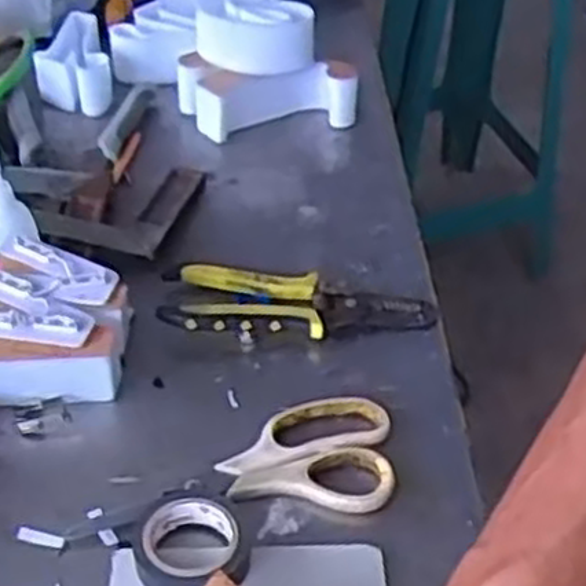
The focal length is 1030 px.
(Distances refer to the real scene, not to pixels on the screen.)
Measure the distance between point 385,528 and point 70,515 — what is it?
0.554 feet

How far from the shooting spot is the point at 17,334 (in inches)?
22.80

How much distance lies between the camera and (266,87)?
31.95 inches

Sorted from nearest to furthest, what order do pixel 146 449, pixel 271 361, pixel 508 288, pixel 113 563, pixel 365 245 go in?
pixel 113 563 < pixel 146 449 < pixel 271 361 < pixel 365 245 < pixel 508 288

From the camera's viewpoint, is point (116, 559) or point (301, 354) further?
point (301, 354)

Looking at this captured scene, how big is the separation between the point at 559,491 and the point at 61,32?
0.64 m

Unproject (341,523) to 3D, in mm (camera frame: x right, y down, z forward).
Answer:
(26, 124, 547)

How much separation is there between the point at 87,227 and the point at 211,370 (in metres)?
0.14

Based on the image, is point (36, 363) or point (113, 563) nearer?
point (113, 563)

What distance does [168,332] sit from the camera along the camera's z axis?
25.84 inches

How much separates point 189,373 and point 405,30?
32.23 inches

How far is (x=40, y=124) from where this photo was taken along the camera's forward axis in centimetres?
81.5

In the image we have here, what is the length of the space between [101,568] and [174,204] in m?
0.29

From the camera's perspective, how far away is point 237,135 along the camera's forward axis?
82.1 centimetres

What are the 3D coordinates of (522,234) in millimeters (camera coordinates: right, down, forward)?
(389, -98, 1807)

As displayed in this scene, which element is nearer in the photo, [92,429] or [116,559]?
[116,559]

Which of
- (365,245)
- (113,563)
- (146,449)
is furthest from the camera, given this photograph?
(365,245)

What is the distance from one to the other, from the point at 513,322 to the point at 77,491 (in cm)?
131.0

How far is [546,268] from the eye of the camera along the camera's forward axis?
1807mm

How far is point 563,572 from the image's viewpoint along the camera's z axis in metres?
0.36

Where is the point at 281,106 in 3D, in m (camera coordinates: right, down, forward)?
(-0.010, -0.147, 0.833)

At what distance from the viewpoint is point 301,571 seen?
51.7 cm

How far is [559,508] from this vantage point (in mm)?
363
